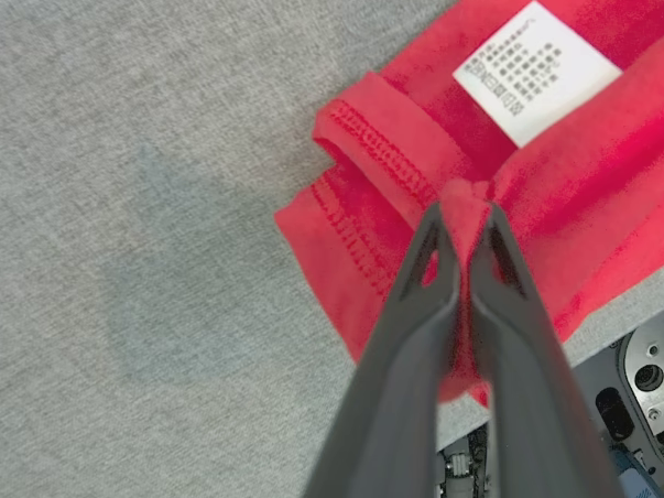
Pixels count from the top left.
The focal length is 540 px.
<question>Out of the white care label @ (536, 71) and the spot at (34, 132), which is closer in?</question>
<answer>Looks like the white care label @ (536, 71).</answer>
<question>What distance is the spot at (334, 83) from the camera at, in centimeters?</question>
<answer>Around 15.7 centimeters.</answer>
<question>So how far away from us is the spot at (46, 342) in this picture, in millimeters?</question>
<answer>182 millimeters from the camera.</answer>
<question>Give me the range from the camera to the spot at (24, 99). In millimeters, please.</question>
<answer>About 156 millimeters.</answer>
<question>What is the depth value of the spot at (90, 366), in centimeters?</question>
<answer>Roughly 18.6 centimeters.</answer>
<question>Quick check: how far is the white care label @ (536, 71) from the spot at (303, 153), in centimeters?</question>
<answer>It's about 7.4 centimeters.</answer>
